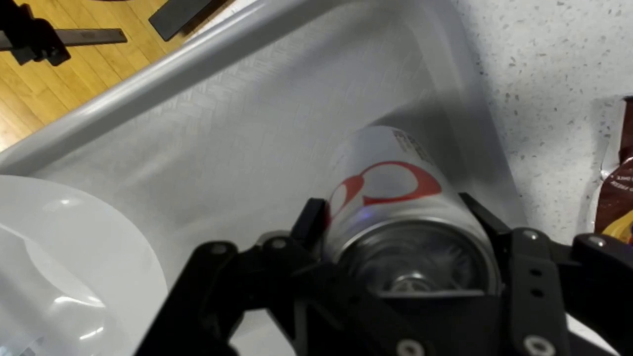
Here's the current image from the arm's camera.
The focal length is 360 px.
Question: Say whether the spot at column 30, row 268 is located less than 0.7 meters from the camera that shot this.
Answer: yes

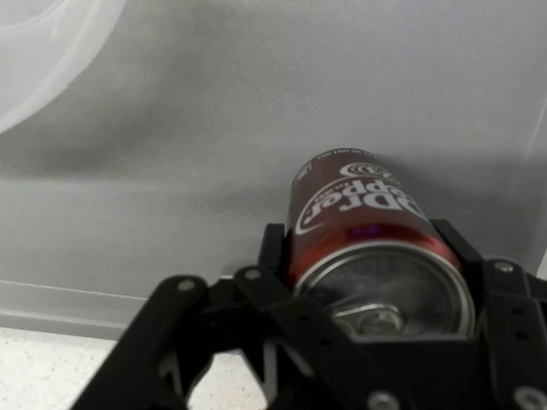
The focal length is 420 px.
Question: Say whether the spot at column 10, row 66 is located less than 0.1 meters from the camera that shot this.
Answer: no

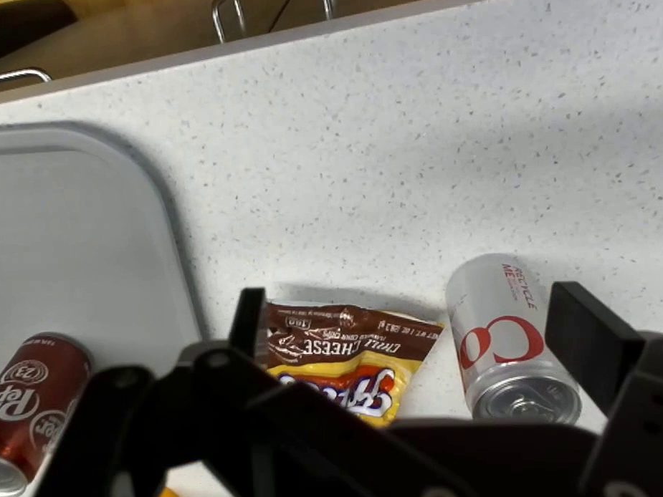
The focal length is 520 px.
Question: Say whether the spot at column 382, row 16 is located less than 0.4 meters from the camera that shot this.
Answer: yes

